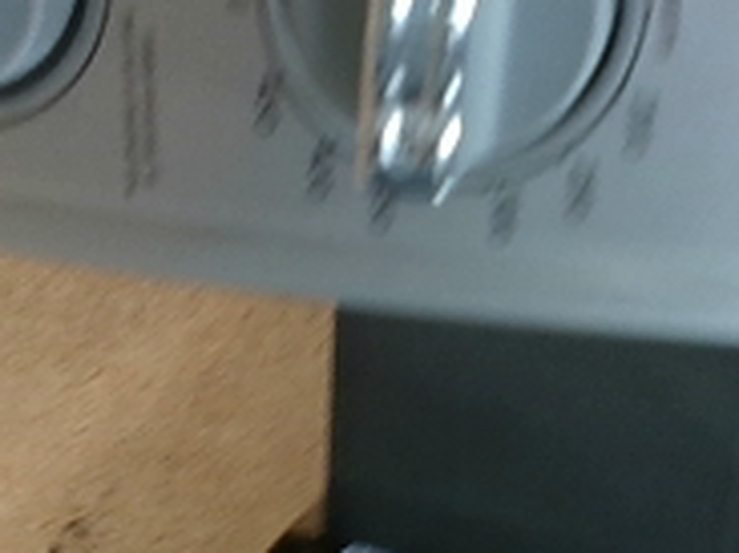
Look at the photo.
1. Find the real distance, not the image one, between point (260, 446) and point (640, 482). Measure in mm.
167mm
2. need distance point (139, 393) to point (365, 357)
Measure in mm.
166mm
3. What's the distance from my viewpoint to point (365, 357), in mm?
582mm
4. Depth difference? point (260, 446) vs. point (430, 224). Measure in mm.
392mm
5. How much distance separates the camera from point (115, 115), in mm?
150mm
